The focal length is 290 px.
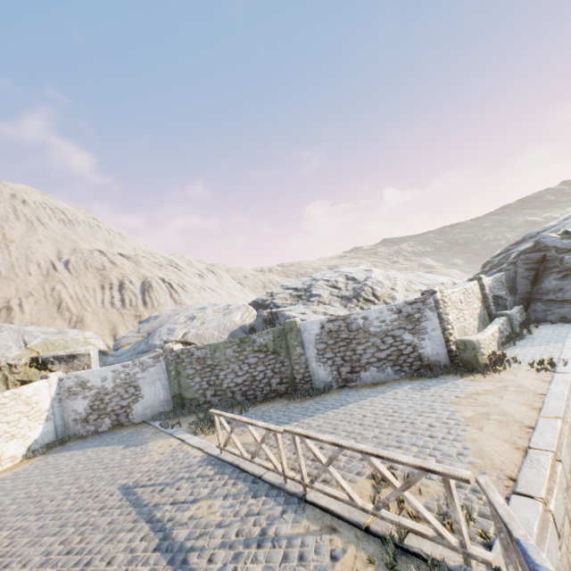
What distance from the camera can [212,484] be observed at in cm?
678

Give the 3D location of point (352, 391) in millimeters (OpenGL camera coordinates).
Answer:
(2654, -4166, -11250)

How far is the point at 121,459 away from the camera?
9.68m

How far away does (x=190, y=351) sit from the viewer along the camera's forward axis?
13.8 m

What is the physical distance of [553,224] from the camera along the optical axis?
22.3 meters

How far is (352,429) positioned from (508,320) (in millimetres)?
11405

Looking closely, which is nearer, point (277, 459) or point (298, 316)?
point (277, 459)

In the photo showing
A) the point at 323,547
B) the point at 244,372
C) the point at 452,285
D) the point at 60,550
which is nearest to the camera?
the point at 323,547

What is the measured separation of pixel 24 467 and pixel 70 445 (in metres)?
1.62

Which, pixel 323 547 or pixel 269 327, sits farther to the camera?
pixel 269 327

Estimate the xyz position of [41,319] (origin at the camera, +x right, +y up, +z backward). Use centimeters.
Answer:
(-2919, -411, -3416)

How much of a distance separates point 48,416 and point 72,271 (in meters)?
40.0

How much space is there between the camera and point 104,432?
44.2ft

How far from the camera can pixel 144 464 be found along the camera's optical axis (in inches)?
348

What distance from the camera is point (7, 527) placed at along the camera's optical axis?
6.95 metres

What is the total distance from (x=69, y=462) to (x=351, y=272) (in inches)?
802

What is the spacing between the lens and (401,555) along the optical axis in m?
3.92

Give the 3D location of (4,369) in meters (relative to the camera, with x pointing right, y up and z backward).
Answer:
(-13.89, -4.17, -14.13)

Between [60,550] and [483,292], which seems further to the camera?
[483,292]

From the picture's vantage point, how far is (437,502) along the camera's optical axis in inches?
185

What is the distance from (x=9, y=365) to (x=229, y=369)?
1128cm

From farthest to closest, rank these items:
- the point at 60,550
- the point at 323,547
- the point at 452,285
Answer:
the point at 452,285 > the point at 60,550 > the point at 323,547

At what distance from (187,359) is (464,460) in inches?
457
